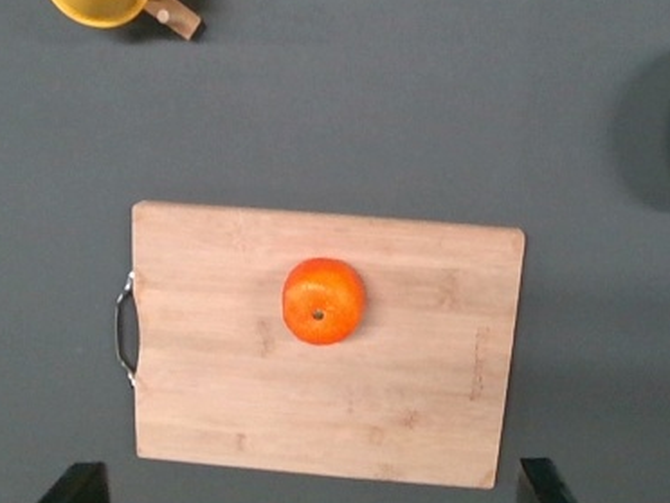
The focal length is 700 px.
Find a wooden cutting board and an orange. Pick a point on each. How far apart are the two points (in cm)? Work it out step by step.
Wooden cutting board: pixel (400, 401), depth ~ 61.6 cm
Orange: pixel (325, 296), depth ~ 54.1 cm
Gap across the image ~ 11.6 cm
Depth gap = 61.6 - 54.1 = 7.5 cm
Total distance = sqrt(gap across the image**2 + depth gap**2) = sqrt(11.6**2 + 7.5**2) = 13.8 cm
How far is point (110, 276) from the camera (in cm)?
61.6
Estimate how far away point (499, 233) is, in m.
0.577
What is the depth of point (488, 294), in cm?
58.9
